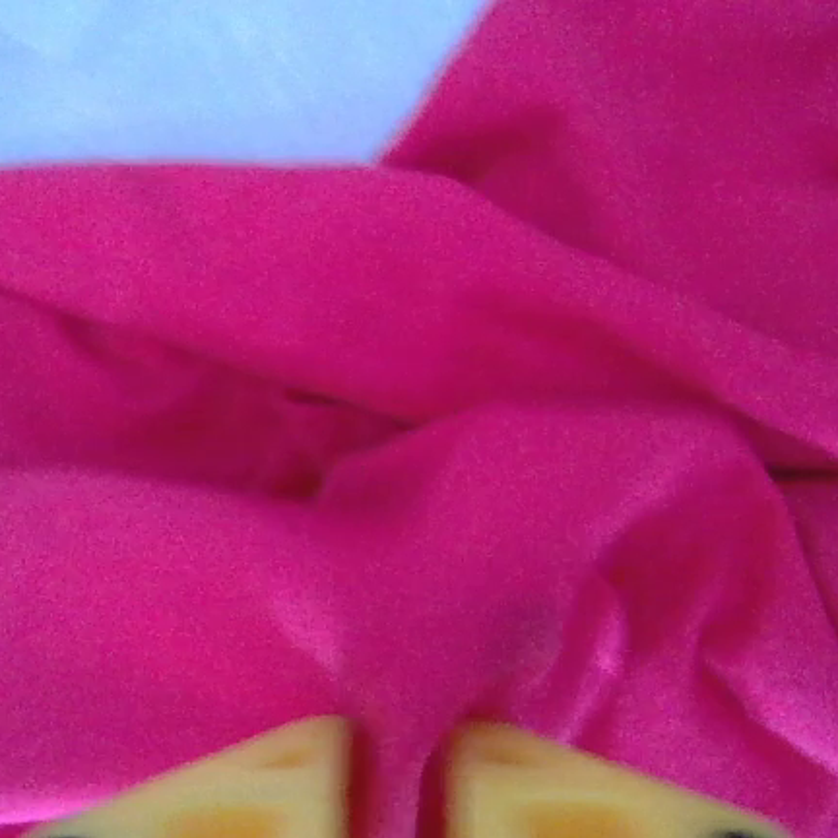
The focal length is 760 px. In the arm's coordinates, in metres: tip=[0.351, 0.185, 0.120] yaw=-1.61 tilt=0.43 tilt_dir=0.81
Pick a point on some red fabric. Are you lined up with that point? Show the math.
Red fabric: at (582, 421)
Spot straight below the gripper: (395, 755)
Offset right in the picture ≈ 0.017 m
Offset up in the picture ≈ 0.036 m
Picture right, in the arm's axes = (cos(yaw), sin(yaw)) = (cos(-1.61), sin(-1.61)) = (-0.039, -0.999)
Picture up, in the arm's axes = (-sin(yaw), cos(yaw)) = (0.999, -0.039)
Move = offset right * picture right + offset up * picture up = 0.017 * (-0.039, -0.999) + 0.036 * (0.999, -0.039) = (0.035, -0.018) m
Goal = tip + move = (0.351, 0.185) + (0.035, -0.018) = (0.386, 0.167) m
Length of the move = sqrt(0.035^2 + (-0.018)^2) = 0.039 m
Lined up (within 0.02 m)? 0.039 >= 0.02, so no
